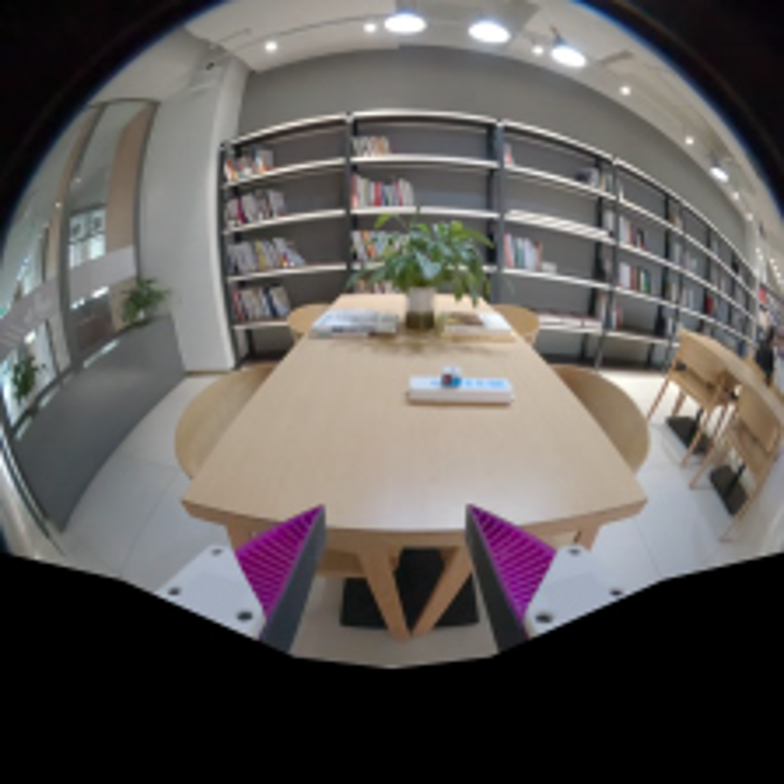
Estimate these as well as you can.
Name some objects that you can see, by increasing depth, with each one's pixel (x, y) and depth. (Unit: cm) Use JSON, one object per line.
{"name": "white power strip", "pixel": [421, 390], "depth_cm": 55.7}
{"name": "wooden chair", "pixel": [607, 404], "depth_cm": 64.0}
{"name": "wooden chair", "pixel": [215, 407], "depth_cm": 66.9}
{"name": "book", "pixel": [449, 323], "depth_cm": 87.8}
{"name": "book", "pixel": [334, 323], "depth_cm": 91.5}
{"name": "wooden chair", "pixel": [299, 320], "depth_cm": 118.2}
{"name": "wooden chair", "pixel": [526, 323], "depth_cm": 123.8}

